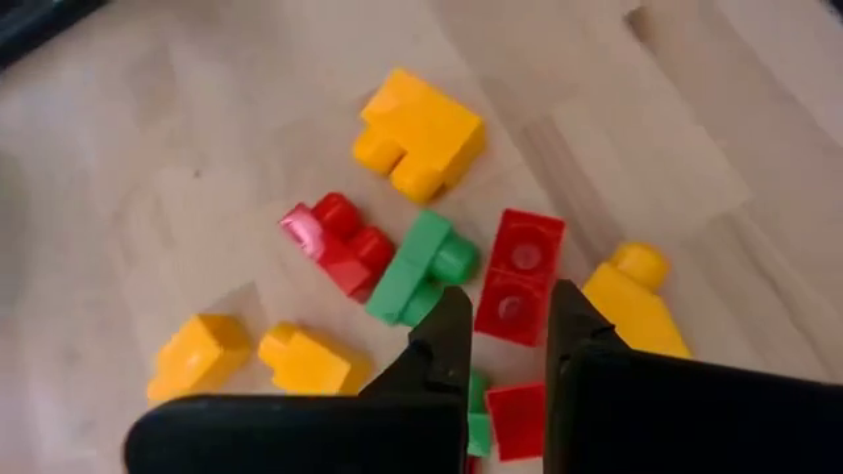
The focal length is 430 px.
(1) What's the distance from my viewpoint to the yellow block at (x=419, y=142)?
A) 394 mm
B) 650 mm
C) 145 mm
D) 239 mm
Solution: D
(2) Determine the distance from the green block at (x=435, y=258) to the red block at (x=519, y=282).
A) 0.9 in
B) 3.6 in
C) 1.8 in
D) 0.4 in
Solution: C
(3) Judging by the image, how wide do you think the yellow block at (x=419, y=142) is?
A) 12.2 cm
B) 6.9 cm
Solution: B
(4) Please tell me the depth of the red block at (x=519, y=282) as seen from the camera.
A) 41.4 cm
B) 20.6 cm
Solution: B
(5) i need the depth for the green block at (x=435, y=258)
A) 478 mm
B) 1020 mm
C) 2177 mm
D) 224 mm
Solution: D
